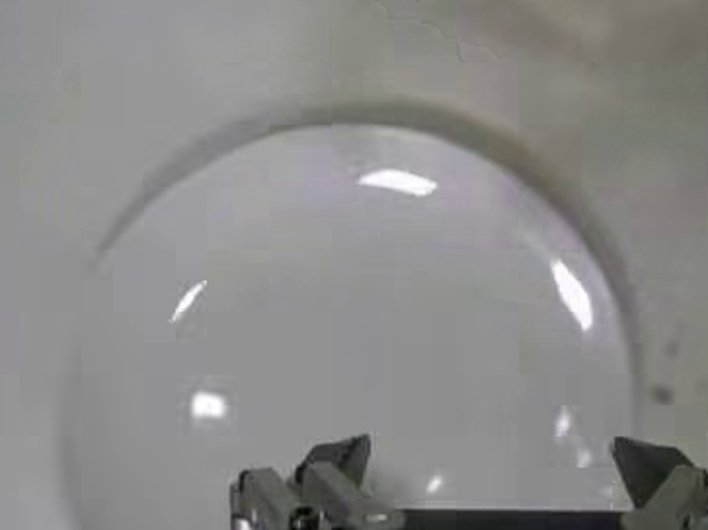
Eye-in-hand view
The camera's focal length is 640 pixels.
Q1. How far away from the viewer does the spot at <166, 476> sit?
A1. 14.5in

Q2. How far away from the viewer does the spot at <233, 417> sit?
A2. 14.6in

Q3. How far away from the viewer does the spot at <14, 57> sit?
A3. 14.9in

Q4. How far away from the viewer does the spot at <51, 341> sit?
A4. 14.8in

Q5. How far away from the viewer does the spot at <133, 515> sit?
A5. 14.5in

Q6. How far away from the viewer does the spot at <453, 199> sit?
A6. 14.2in

